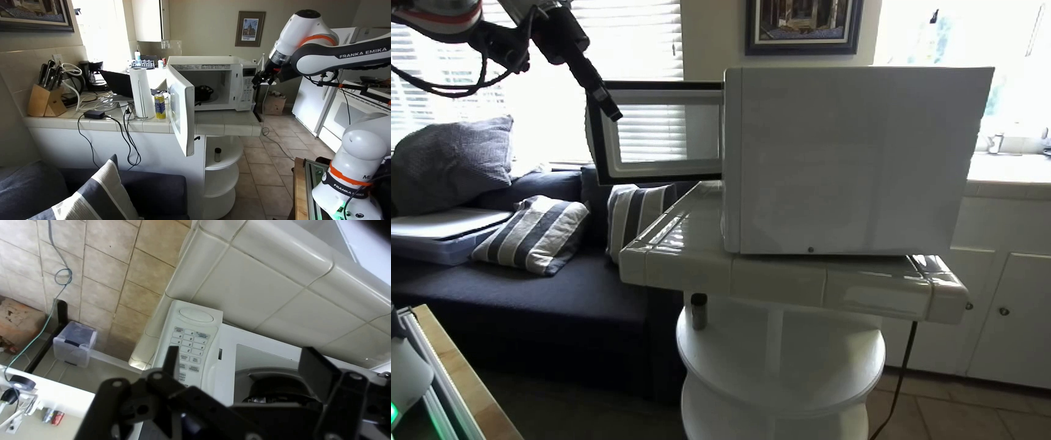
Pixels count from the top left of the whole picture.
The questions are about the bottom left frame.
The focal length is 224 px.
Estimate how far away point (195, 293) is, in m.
0.429
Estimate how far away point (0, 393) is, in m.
1.919
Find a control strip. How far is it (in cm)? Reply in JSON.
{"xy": [188, 347], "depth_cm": 36.9}
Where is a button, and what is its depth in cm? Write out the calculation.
Pixel: (195, 314)
Edge pixels: (179, 310), (213, 320)
Span in the image = sqrt((213 - 179)^2 + (320 - 310)^2) = 35 px
Real span ≈ 6.5 cm
Depth = focal length * real span / span in the image = 224 * 6.5 / 35 = 41.6 cm
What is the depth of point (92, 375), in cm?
255.2
